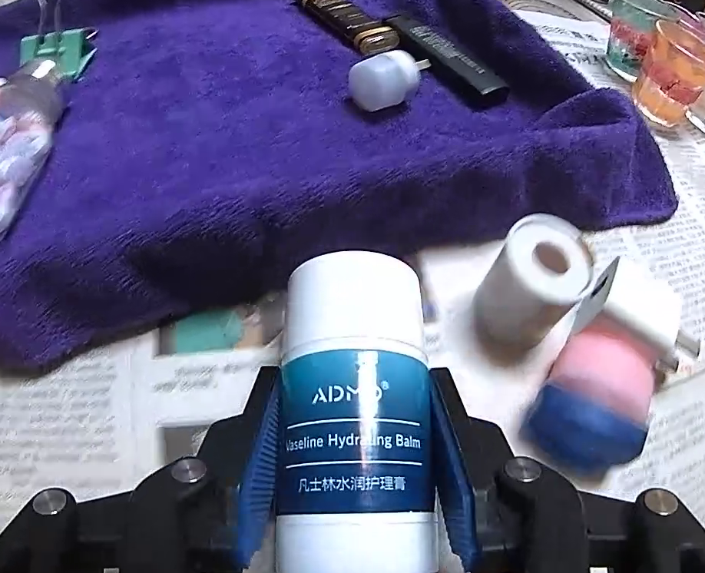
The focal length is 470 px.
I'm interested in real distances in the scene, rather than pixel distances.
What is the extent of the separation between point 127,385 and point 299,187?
75mm

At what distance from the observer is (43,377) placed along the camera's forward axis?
12.1 centimetres

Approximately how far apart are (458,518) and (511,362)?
0.073m

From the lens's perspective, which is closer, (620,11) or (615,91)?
(615,91)

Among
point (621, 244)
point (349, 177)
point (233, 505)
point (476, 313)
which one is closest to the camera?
point (233, 505)

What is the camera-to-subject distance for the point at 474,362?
0.140 m

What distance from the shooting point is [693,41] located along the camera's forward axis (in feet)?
0.670

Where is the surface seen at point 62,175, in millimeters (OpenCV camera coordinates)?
(-115, -43, 159)

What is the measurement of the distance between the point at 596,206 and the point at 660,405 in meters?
0.080

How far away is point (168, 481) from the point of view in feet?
0.243

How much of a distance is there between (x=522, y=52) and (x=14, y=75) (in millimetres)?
234

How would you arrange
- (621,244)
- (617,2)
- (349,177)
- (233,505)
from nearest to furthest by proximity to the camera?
(233,505), (349,177), (621,244), (617,2)

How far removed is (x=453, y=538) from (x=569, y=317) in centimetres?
9.8

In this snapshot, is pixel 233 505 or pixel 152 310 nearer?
pixel 233 505

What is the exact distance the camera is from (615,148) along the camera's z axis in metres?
0.152

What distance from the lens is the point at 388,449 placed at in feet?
0.303

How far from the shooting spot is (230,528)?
70mm

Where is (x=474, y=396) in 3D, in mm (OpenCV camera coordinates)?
(36, 33, 134)

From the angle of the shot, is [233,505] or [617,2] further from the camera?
[617,2]

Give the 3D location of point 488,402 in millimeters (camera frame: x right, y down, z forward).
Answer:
(40, 35, 133)

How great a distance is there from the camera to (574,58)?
0.256 metres

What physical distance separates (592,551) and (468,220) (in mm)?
110

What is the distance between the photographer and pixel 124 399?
0.122 metres
